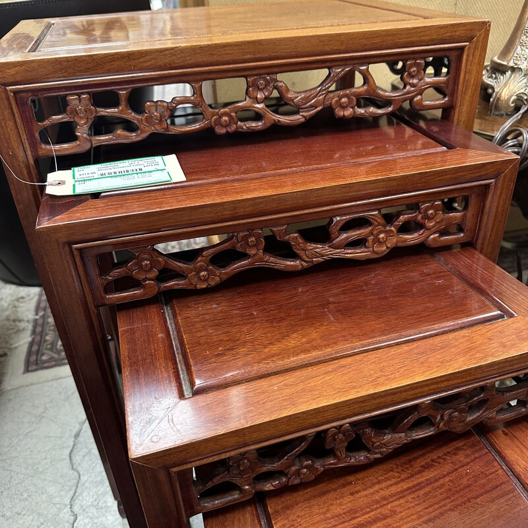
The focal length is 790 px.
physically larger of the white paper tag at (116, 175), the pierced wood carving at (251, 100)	the pierced wood carving
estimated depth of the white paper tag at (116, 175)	69.3 cm
